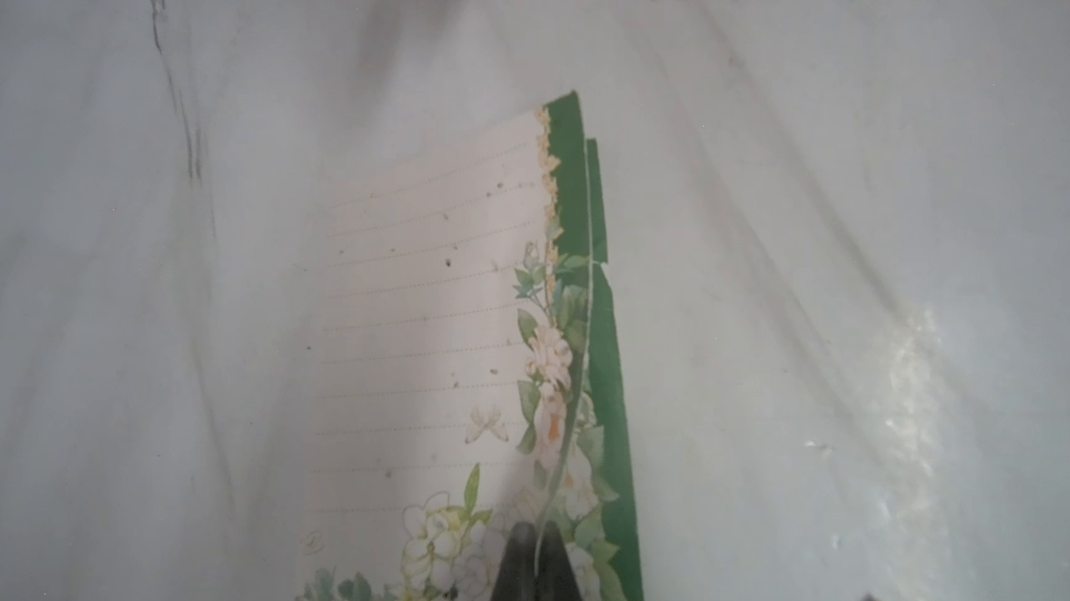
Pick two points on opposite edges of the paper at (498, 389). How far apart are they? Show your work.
Physical span ≈ 8.4 cm
Edges: (317, 392), (621, 388)
Span in pixels = √((621 - 317)² + (392 - 388)²) = 304 px
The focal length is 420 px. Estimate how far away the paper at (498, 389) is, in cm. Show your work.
Distance = focal length × physical span / span in pixels = 420 × 8.4 / 304 = 11.6 cm
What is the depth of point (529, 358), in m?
0.106
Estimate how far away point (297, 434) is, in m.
0.117
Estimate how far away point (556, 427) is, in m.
0.101
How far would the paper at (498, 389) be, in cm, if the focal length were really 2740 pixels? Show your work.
Distance = focal length × physical span / span in pixels = 2740 × 8.4 / 304 = 75.7 cm
